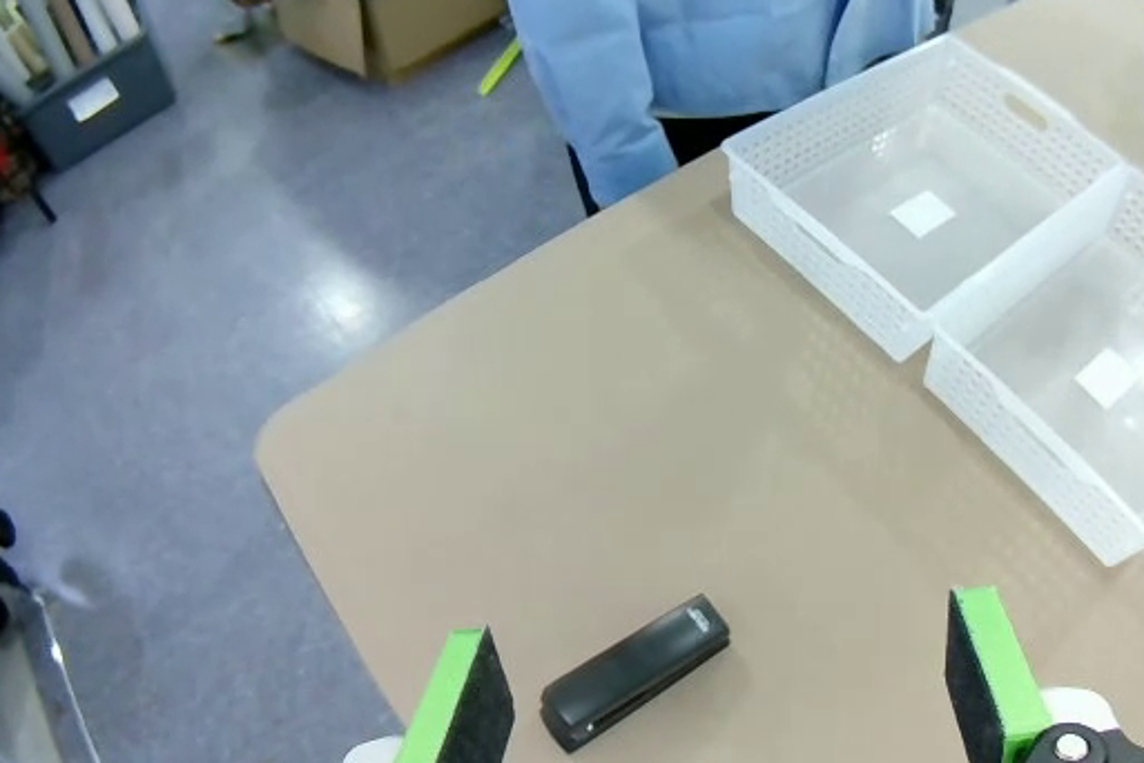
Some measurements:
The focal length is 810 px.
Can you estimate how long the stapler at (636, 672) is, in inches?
4.6 in
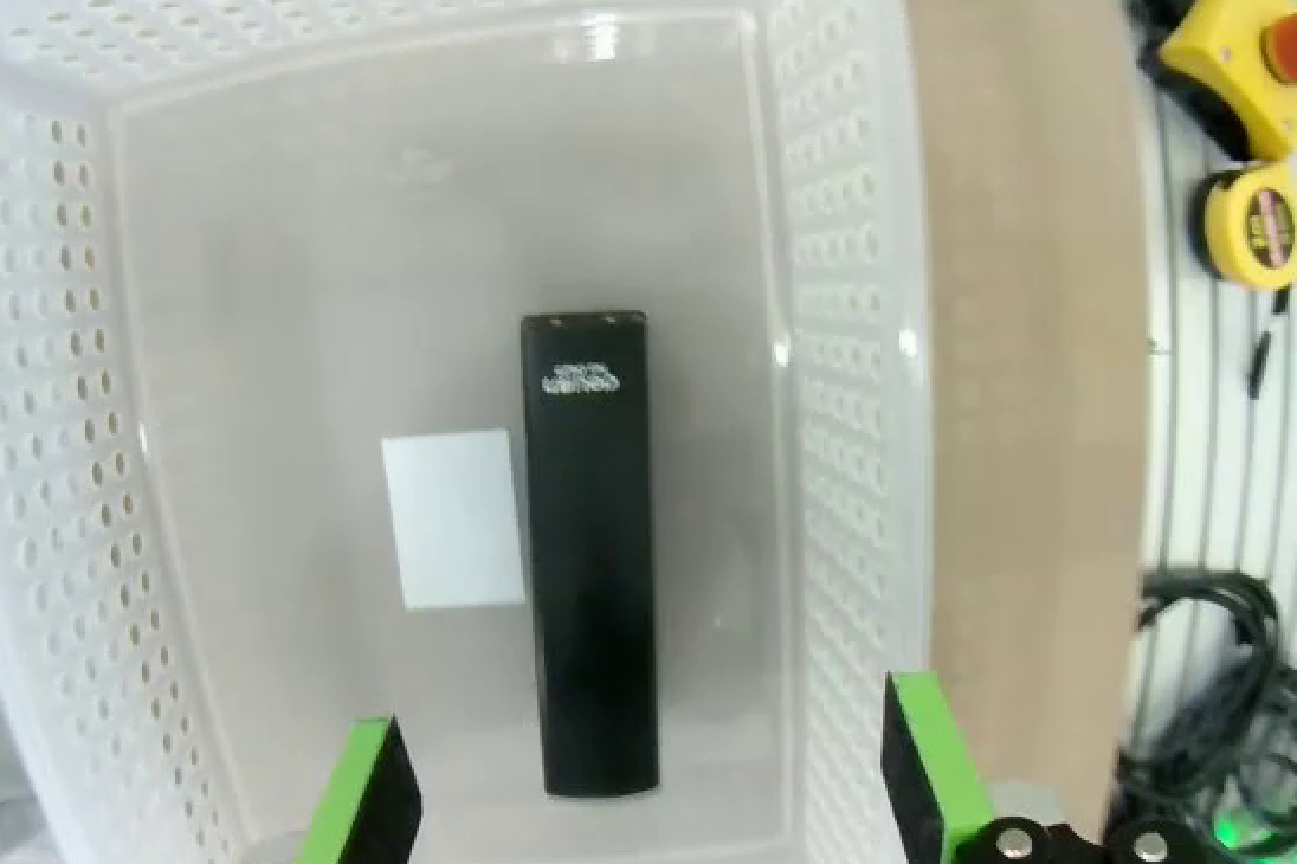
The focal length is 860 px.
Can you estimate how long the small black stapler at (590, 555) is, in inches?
4.4 in
